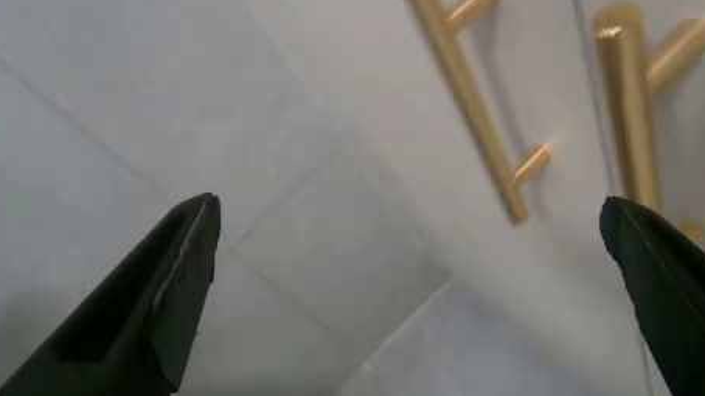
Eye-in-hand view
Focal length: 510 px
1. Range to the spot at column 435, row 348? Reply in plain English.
Its depth is about 831 millimeters.
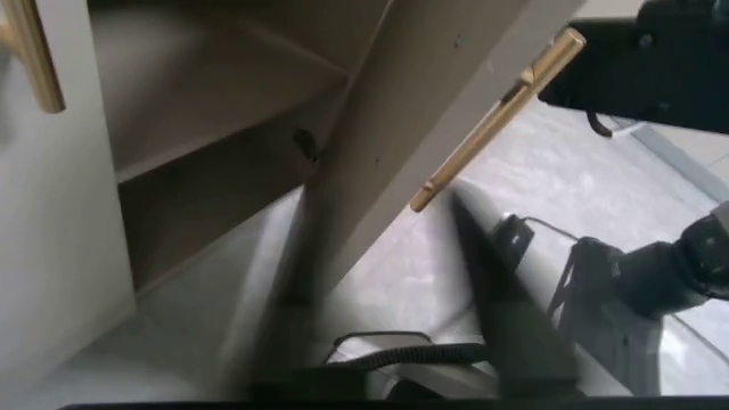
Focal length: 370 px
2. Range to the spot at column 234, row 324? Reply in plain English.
Its depth is about 678 millimeters.
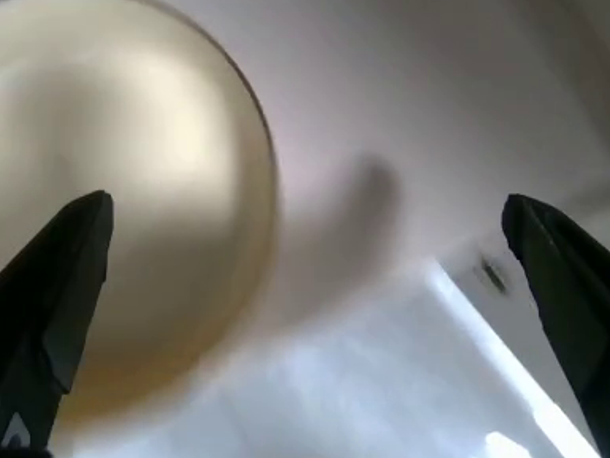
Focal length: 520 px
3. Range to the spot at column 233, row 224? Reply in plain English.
Its depth is about 205 millimeters.
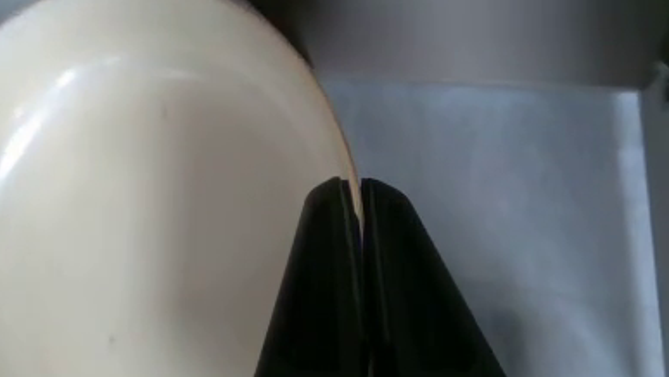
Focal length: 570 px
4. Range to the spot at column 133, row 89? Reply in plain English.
Its depth is about 170 millimeters.
